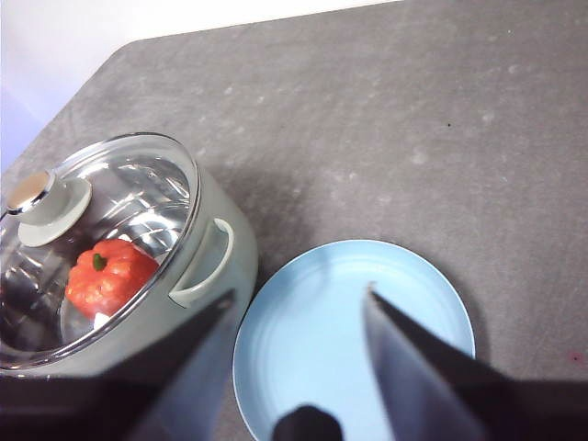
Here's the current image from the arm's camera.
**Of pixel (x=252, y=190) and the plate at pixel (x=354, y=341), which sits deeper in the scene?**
pixel (x=252, y=190)

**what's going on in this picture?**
a gripper is over a light blue plate on a grey surface, next to a pot with a clear lid and a red pumpkin- or pepper-like item showing through it.

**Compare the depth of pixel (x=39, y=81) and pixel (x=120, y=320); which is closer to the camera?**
pixel (x=120, y=320)

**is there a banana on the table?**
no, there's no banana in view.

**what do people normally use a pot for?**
it's normally used for cooking food, like boiling or stewing.

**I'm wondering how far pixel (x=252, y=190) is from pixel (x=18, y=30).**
36.8 in

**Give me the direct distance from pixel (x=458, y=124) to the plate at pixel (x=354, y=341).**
10.7 in

